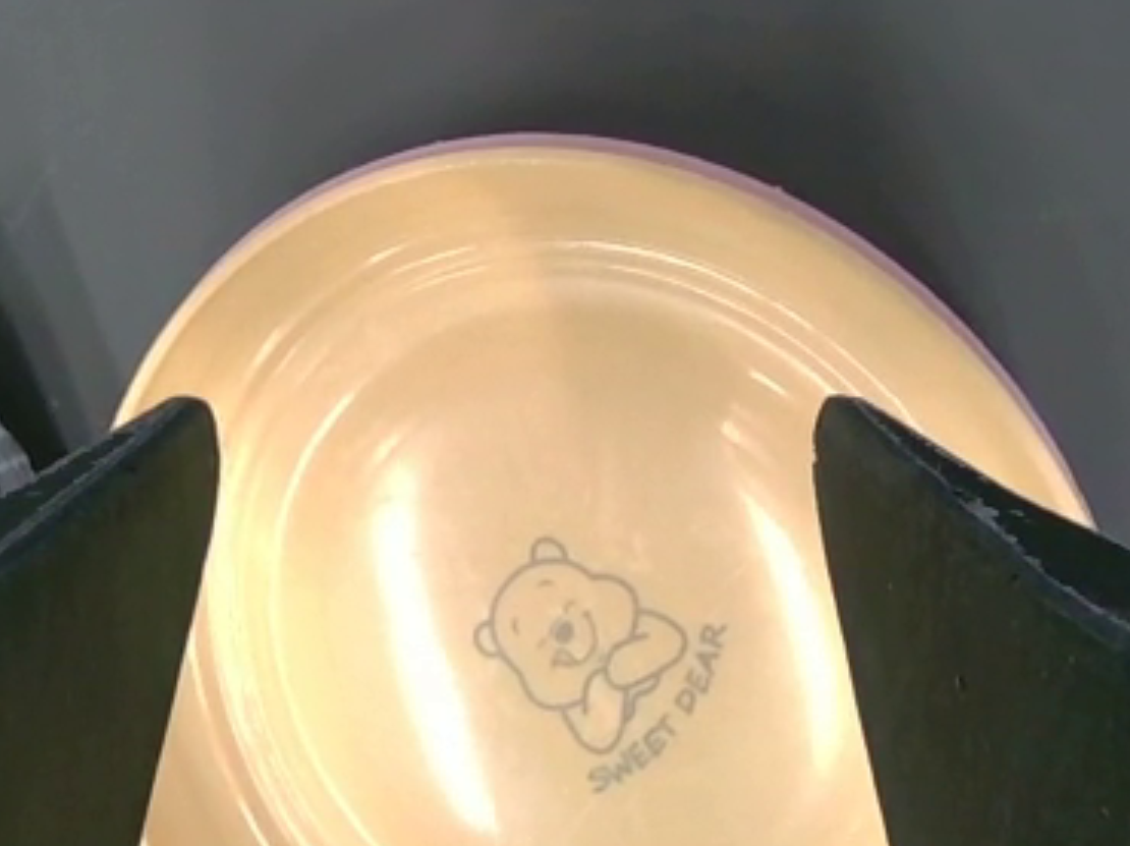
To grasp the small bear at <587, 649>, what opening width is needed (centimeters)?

3.4cm

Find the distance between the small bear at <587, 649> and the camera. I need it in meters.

0.234m

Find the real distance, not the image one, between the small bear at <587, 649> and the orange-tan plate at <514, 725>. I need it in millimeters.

24mm

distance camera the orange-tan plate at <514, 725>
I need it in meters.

0.241m

